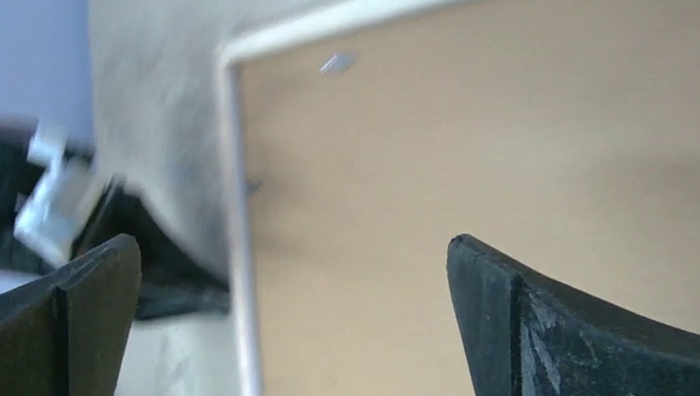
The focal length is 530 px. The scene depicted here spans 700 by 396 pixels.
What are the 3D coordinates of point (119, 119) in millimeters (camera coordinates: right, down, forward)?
(-257, -87, 561)

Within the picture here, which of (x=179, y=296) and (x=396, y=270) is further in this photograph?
(x=179, y=296)

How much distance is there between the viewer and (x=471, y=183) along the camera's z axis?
0.862 feet

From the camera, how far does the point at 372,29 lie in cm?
29.4

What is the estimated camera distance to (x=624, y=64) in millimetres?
211

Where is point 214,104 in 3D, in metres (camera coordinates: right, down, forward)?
(-0.110, -0.076, 0.418)

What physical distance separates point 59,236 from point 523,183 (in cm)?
27.7

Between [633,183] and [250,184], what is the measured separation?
262mm

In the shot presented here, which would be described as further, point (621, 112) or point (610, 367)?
point (621, 112)

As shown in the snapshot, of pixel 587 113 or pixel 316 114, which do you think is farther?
pixel 316 114

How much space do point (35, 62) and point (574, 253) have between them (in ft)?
2.088

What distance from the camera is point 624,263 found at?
0.219 metres

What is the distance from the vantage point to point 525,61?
0.237 m

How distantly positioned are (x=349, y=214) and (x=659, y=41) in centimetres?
18.1

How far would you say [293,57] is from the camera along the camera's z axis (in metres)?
0.344

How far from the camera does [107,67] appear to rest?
0.570 metres

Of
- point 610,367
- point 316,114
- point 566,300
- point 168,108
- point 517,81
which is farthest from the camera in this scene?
point 168,108

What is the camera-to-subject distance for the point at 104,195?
36.2cm

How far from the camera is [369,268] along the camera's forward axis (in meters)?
0.318

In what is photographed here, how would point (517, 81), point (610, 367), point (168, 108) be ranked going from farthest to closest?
1. point (168, 108)
2. point (517, 81)
3. point (610, 367)

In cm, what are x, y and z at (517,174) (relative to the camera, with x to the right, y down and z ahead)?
(7.5, -1.0, 24.6)

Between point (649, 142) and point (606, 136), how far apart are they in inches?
0.61

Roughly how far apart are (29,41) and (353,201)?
0.513 metres
